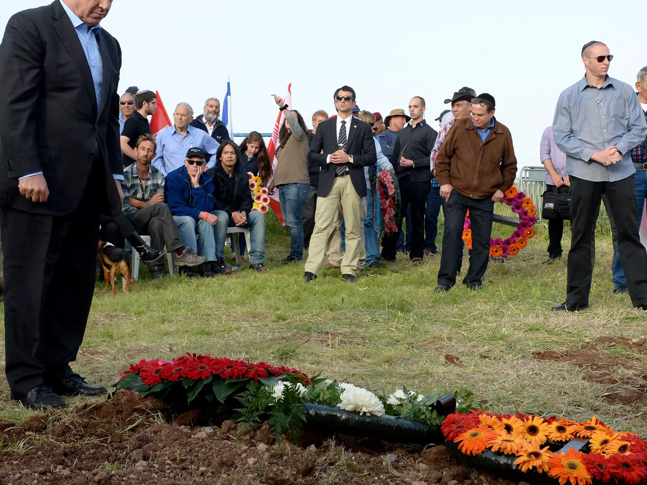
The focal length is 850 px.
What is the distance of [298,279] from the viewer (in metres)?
9.61

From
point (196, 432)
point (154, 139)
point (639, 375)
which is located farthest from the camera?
point (154, 139)

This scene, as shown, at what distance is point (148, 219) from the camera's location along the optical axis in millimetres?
9986

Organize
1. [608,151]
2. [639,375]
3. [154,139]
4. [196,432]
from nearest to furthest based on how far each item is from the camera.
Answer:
[196,432] → [639,375] → [608,151] → [154,139]

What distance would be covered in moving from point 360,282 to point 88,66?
575 cm

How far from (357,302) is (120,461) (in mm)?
4519

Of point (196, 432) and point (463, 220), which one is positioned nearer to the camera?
point (196, 432)

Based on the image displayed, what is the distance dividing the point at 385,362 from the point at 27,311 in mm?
2314

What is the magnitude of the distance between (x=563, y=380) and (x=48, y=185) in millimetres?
3041

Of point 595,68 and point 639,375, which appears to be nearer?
point 639,375

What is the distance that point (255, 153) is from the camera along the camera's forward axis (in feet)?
40.5

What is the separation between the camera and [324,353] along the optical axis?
5644 millimetres

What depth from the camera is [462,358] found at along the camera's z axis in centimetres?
550

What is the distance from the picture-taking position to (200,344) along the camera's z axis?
5840 millimetres

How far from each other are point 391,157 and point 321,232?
276cm

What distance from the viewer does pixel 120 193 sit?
4.22 metres

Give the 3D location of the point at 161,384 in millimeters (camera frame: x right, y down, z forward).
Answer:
(-742, 650, 3866)

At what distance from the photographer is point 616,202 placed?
23.1 ft

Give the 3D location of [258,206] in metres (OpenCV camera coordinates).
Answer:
(-0.95, -0.52, 12.34)

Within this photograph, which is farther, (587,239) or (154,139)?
(154,139)

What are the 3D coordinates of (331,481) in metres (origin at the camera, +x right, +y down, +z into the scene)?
(0.03, 0.88, 3.15)

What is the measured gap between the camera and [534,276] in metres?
9.90

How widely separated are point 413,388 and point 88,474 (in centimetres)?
207
